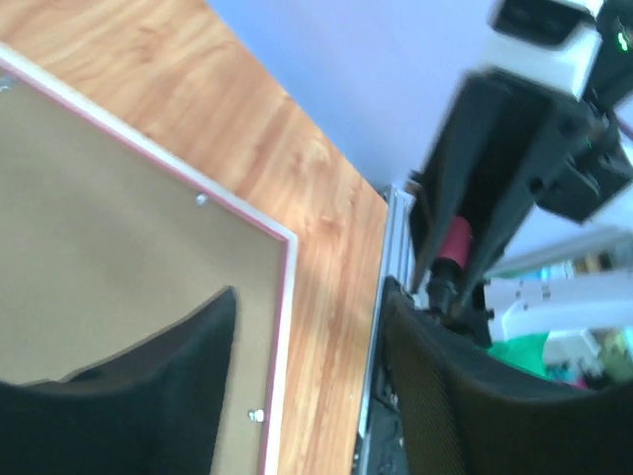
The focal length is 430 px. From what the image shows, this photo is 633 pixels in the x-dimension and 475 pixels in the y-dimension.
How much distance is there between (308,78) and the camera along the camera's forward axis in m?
0.68

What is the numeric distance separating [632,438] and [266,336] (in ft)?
1.33

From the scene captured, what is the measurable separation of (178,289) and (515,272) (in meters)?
0.67

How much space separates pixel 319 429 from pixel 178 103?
383 millimetres

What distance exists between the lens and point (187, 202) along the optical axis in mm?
414

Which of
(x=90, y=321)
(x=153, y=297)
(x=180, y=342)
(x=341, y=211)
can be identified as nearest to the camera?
(x=180, y=342)

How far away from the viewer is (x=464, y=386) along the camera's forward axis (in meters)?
0.07

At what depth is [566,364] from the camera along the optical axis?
3636 millimetres

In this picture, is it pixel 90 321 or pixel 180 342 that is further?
pixel 90 321

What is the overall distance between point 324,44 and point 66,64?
375mm

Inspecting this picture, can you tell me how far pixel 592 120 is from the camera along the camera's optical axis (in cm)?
22.0

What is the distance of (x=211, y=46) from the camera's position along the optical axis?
550 mm

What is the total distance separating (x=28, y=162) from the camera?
1.031 ft

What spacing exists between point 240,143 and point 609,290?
17.45 inches

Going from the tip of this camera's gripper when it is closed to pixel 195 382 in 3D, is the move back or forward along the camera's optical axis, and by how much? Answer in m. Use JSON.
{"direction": "back", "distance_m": 0.057}

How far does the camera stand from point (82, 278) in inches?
12.30

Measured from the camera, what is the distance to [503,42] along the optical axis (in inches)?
9.21

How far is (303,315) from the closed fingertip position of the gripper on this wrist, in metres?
0.35

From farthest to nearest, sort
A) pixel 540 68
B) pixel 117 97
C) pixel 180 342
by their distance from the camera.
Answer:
pixel 117 97
pixel 540 68
pixel 180 342

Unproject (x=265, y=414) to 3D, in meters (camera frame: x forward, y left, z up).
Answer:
(0.389, 0.047, -0.162)

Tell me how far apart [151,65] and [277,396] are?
36.8cm

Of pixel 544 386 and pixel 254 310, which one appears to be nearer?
pixel 544 386

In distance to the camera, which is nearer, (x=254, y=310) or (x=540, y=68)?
(x=540, y=68)

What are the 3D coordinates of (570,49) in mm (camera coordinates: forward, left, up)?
(223, -132, 98)

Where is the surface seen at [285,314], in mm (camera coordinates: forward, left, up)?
(450, 33, -81)

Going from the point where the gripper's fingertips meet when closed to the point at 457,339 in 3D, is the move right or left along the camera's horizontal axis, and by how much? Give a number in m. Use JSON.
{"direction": "right", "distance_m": 0.035}

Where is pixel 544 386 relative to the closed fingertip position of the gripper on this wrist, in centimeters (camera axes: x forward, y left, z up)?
(-8.0, -3.9, -0.4)
